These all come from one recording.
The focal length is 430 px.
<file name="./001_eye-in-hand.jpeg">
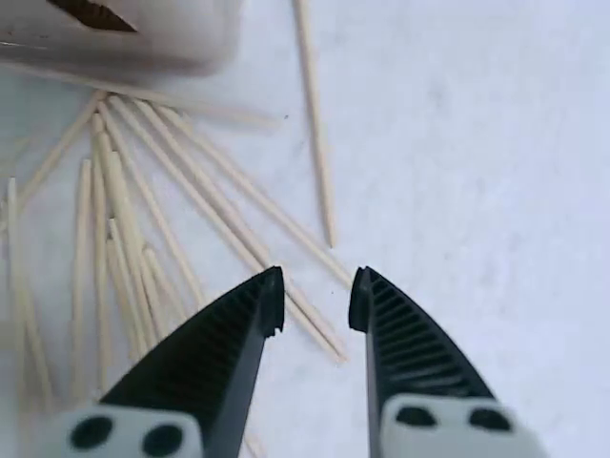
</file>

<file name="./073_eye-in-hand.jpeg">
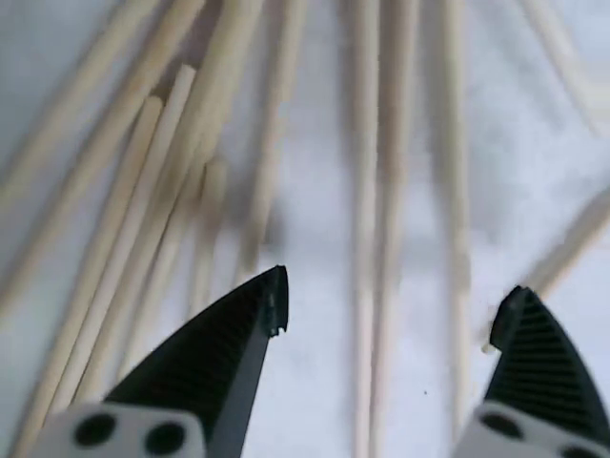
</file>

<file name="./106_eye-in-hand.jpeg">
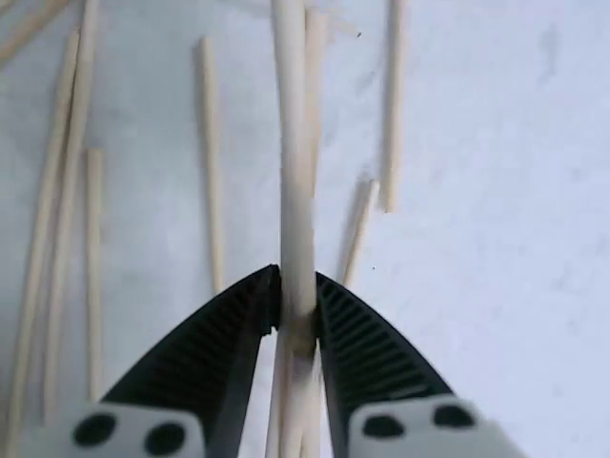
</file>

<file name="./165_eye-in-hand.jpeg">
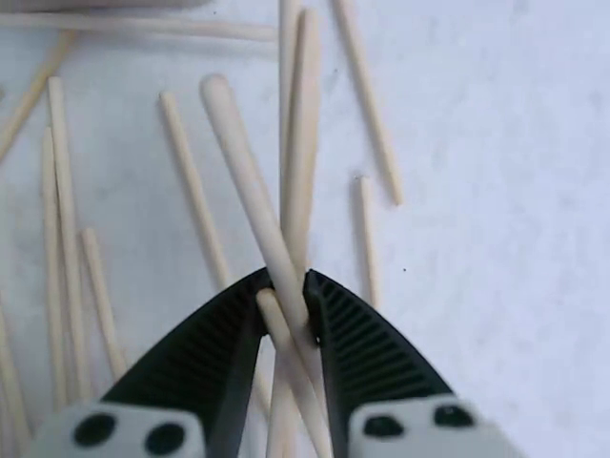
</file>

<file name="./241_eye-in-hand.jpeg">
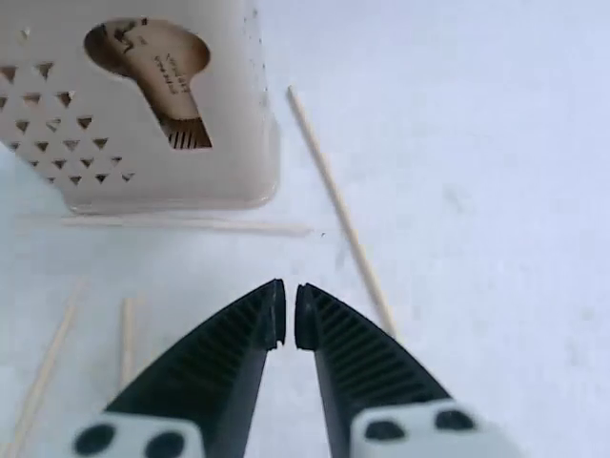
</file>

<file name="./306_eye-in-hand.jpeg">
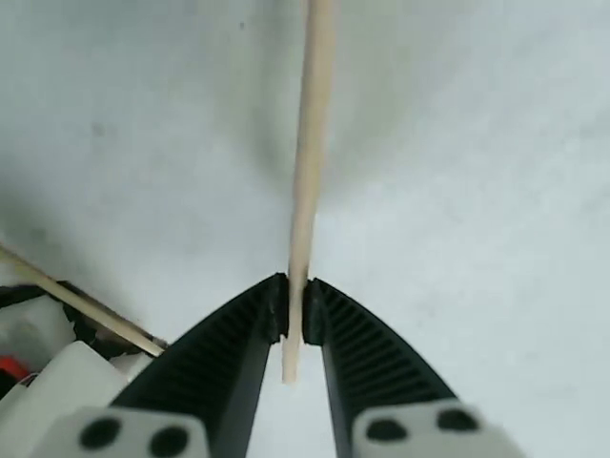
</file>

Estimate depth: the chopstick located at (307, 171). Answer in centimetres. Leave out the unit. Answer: 13.1
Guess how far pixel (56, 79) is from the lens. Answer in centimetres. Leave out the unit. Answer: 15.2
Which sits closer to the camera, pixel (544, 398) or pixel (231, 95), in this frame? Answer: pixel (231, 95)
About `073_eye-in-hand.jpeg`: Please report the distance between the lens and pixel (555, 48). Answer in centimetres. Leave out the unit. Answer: 10.9
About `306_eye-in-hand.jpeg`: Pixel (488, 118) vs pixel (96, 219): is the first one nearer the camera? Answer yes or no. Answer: Yes.
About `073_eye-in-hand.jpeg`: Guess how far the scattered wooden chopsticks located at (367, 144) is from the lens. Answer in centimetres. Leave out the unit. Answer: 11.8
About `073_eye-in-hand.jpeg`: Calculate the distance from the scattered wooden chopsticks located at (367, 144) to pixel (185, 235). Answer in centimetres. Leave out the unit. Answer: 6.0
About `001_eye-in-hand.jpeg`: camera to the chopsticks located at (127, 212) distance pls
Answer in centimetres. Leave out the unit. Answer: 23.3
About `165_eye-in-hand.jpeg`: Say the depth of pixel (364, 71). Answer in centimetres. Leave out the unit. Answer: 17.5
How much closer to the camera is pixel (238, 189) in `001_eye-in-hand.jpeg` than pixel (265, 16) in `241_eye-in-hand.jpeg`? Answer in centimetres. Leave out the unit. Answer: 10.3
